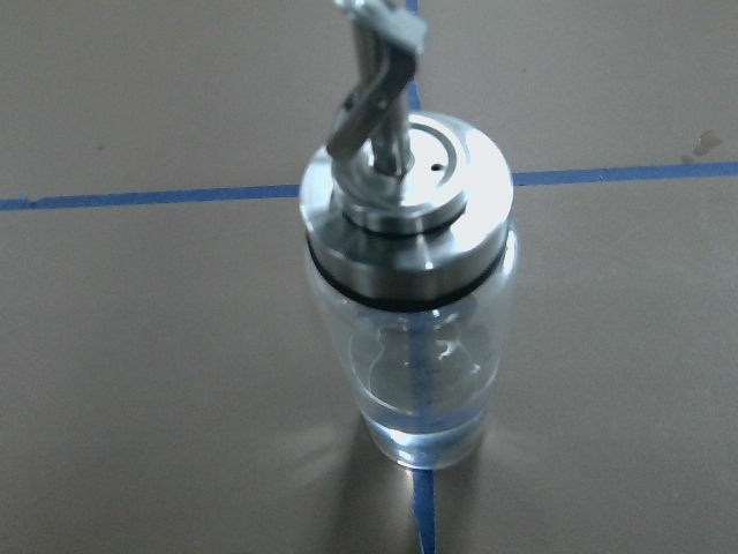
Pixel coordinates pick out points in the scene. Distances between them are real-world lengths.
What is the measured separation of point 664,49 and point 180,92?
35.8 centimetres

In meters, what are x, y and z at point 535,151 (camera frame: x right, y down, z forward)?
(0.107, -0.080, 0.344)

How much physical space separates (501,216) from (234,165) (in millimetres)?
277

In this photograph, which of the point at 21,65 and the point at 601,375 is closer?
the point at 601,375

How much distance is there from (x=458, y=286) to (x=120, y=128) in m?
0.354

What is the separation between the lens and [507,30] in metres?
0.408

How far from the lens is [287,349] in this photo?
0.289 m

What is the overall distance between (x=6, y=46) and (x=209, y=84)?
8.12 inches

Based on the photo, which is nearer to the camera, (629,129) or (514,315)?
(514,315)

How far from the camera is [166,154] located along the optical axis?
37.4 cm

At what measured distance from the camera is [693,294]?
284 mm

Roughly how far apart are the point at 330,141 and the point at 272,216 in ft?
0.745

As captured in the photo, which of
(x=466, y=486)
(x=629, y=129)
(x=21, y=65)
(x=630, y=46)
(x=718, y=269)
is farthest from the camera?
(x=21, y=65)

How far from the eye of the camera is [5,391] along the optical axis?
291 mm

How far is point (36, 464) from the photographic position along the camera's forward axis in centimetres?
26.9

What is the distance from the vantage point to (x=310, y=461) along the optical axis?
257mm

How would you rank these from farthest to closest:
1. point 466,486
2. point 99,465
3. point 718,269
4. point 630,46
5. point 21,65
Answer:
point 21,65 > point 630,46 > point 718,269 > point 99,465 > point 466,486

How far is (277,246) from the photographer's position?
325mm

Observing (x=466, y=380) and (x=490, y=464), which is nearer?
(x=466, y=380)

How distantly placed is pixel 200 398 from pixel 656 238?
267 millimetres

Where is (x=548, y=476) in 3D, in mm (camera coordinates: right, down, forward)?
(82, 92, 244)

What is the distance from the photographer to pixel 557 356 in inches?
10.76

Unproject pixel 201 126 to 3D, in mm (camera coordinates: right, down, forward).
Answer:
(-122, -107, 385)
